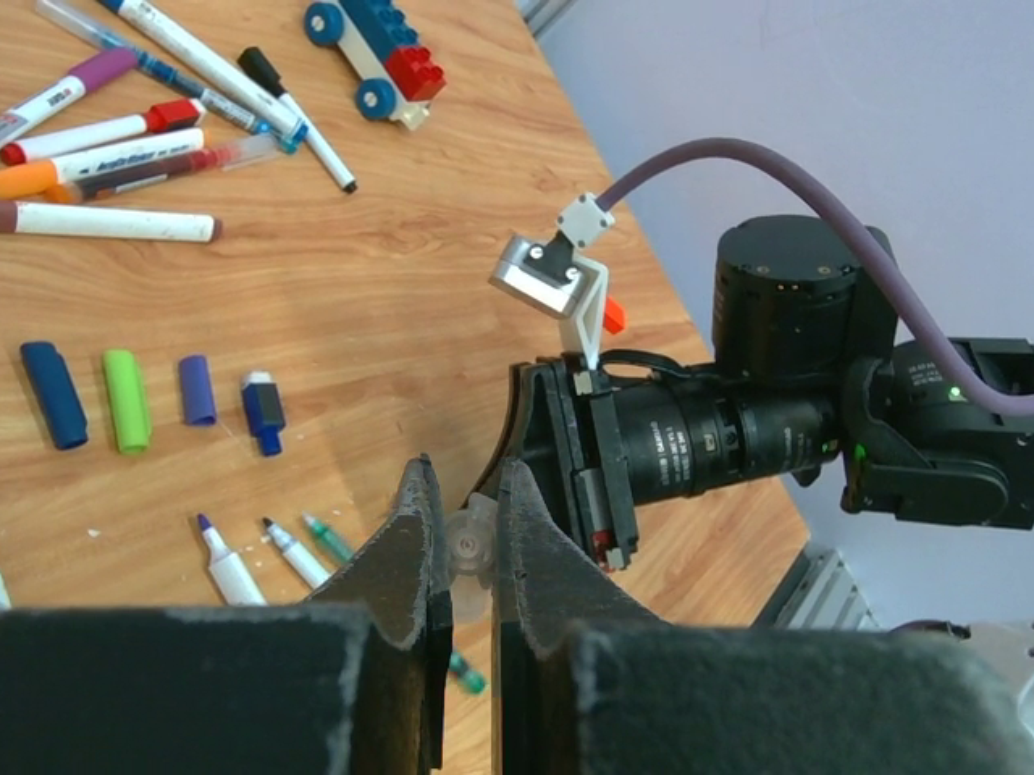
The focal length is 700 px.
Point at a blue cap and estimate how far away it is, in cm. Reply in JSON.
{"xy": [49, 375], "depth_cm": 25.8}
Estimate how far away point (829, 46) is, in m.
0.700
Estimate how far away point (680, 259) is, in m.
0.817
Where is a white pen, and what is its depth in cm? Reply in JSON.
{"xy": [225, 564], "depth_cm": 27.3}
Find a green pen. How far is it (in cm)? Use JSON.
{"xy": [330, 541], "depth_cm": 32.1}
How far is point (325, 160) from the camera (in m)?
0.437
